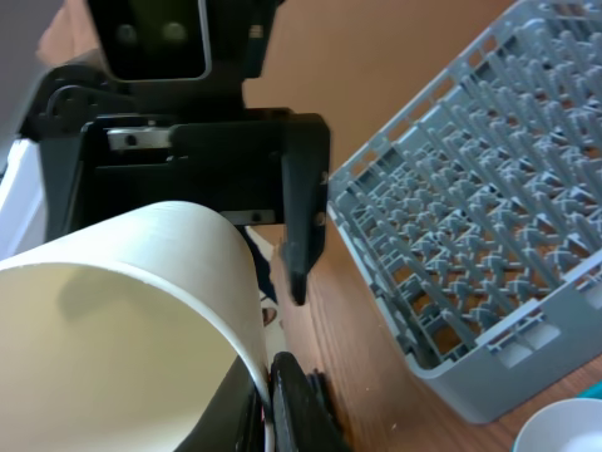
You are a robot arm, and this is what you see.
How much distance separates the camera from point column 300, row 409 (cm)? 7 centimeters.
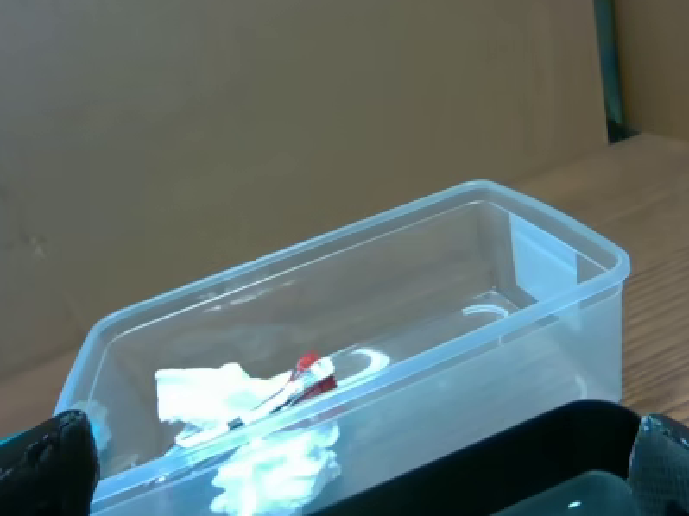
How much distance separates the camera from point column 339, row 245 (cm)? 43 centimeters.
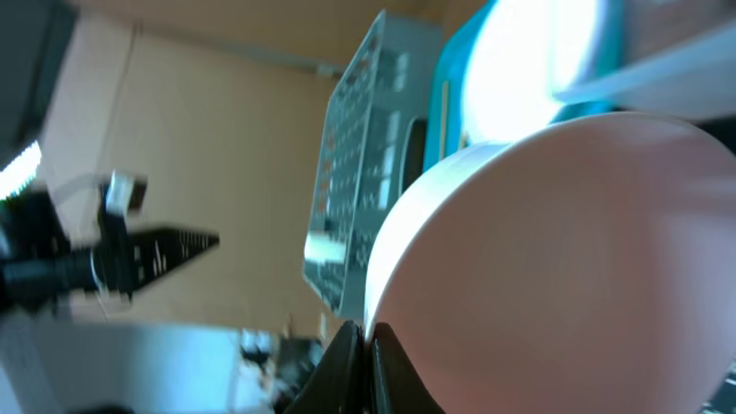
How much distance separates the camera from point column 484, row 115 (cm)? 41 centimeters.
